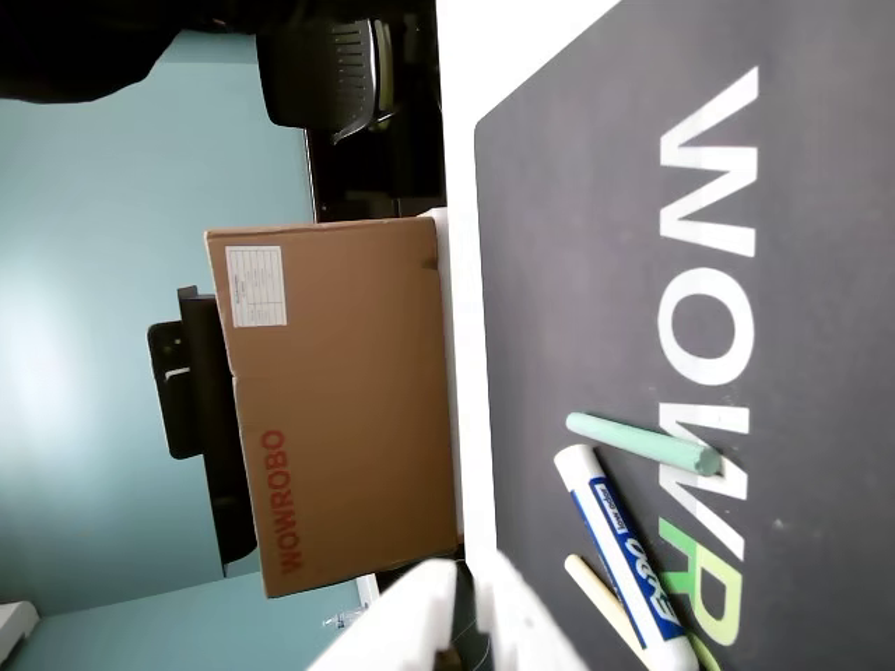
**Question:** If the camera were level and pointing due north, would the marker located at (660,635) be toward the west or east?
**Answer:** East

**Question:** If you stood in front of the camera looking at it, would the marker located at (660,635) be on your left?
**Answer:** Yes

